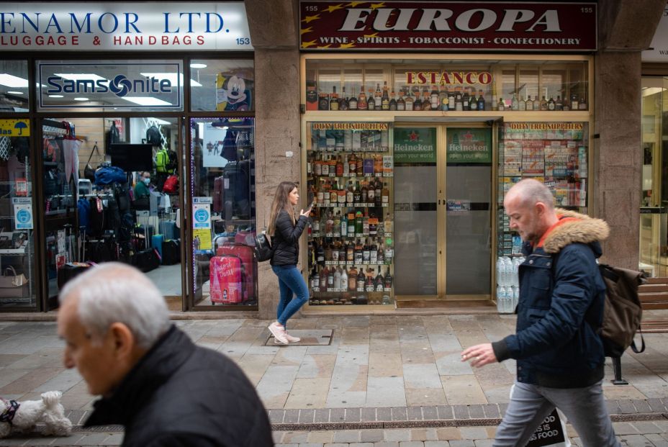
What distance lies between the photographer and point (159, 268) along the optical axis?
33.2 ft

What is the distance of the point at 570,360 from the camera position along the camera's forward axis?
325 centimetres

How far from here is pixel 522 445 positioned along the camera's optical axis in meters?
3.54

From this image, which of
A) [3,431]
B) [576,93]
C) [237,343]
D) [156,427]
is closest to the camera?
[156,427]

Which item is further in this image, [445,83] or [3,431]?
[445,83]

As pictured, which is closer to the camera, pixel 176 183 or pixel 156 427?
pixel 156 427

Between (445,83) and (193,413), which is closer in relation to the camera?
(193,413)

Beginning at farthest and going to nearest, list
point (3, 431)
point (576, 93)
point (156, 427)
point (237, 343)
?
point (576, 93) > point (237, 343) > point (3, 431) > point (156, 427)

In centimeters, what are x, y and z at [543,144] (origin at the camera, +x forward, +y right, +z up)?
(934, 299, 113)

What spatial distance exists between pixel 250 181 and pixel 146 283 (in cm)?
749

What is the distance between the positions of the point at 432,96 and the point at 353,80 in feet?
3.71

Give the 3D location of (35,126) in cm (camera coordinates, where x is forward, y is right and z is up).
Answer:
(923, -422, 137)

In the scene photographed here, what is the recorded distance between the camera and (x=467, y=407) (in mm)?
5523

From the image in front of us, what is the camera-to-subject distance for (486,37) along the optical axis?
8.86 meters

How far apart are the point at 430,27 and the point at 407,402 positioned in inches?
208

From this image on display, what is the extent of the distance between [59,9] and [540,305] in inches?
316

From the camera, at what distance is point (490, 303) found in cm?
975

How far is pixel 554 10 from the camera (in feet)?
29.0

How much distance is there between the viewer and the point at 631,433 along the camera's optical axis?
202 inches

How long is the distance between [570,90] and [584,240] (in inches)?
261

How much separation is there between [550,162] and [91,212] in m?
6.88

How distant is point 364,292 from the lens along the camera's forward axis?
9.48 metres

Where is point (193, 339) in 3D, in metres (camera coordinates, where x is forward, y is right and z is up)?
(7.98, -1.72, -1.42)
